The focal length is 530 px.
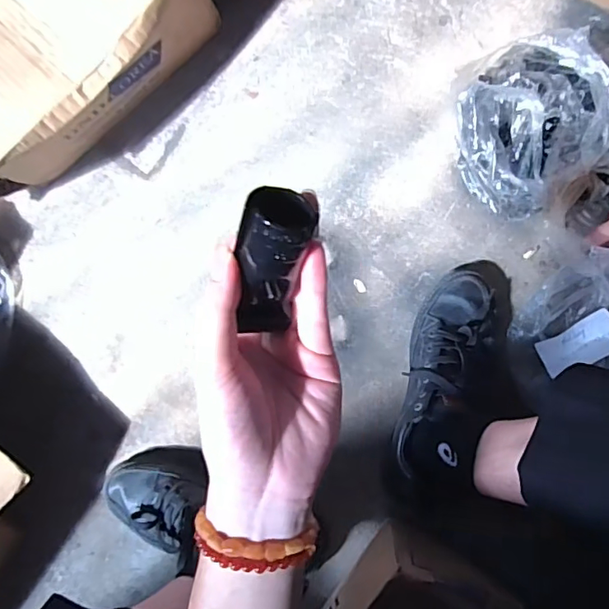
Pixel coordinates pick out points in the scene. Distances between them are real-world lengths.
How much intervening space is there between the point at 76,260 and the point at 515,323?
1.785 ft

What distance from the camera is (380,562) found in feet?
1.77

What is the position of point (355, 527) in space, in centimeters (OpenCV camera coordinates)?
(6.6, 27.5, 62.8)

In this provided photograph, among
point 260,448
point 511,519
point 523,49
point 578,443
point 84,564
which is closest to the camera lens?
point 260,448

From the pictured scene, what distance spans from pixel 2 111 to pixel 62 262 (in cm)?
18.4

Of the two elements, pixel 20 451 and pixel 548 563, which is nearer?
pixel 548 563

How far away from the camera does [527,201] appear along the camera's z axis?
22.17 inches

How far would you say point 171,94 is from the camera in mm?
707

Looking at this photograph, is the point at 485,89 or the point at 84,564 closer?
the point at 485,89

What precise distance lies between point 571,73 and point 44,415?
0.76 metres

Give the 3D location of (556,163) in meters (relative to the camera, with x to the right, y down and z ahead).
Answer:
(0.282, -0.155, 0.574)

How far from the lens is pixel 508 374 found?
1.960 ft

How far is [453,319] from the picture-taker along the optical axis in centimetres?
57.2

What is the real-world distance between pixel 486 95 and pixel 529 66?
0.08m

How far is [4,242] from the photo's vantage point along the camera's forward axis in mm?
723

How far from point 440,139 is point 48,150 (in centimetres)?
44.5

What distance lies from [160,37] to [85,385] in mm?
421

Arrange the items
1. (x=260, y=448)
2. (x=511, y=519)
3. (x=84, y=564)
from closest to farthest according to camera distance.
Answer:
(x=260, y=448) → (x=511, y=519) → (x=84, y=564)

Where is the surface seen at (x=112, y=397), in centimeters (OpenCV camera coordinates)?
(-23.9, 12.1, 69.2)

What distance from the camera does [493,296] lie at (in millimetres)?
583

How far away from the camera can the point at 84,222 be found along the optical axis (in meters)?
0.70

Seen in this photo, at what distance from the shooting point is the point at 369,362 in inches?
25.06

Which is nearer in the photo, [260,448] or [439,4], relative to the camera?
[260,448]
